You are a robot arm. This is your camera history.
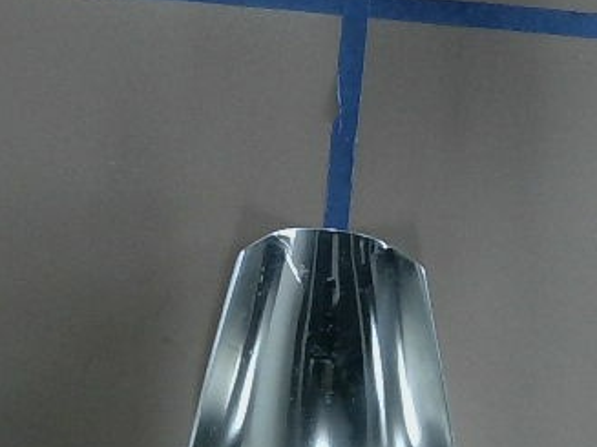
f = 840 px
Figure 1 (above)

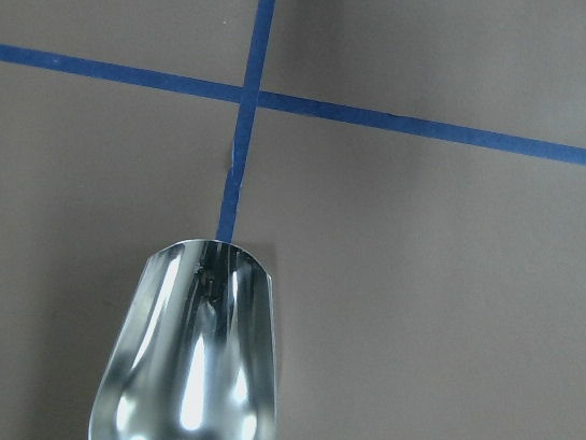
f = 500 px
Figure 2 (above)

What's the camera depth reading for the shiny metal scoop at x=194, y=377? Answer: approximately 0.274 meters
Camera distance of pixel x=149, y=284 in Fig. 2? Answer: approximately 0.282 meters
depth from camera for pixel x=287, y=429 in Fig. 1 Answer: approximately 0.299 meters
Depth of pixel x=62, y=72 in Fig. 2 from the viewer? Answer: approximately 0.292 meters
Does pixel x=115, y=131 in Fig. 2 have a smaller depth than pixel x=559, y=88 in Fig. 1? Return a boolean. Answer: true
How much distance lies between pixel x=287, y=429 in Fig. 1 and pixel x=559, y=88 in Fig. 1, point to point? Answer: approximately 0.172 meters
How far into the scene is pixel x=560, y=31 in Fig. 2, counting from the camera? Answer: approximately 0.309 meters
